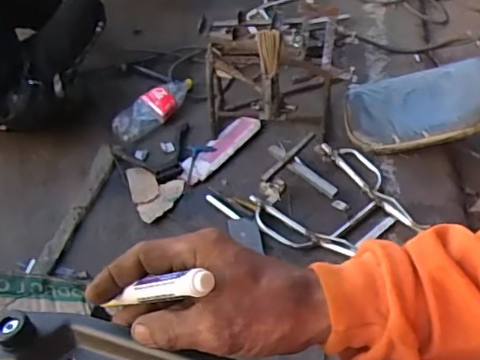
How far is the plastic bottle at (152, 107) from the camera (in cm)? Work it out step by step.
Edge pixels: (116, 139), (190, 79)
Real span ≈ 32.6 cm
Apparent span = √((190 − 116)² + (139 − 79)²) = 95 px
Focal length ≈ 560 px
Distance = focal length × real span / apparent span = 560 × 32.6 / 95 = 192.2 cm
